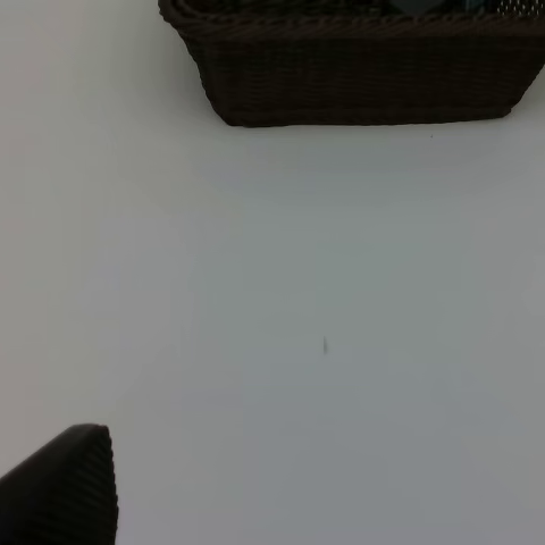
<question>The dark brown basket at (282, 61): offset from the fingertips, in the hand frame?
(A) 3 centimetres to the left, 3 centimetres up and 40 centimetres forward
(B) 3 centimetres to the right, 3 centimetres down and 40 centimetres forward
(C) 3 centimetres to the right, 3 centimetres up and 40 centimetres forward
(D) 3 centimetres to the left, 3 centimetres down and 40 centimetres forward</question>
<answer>(A) 3 centimetres to the left, 3 centimetres up and 40 centimetres forward</answer>
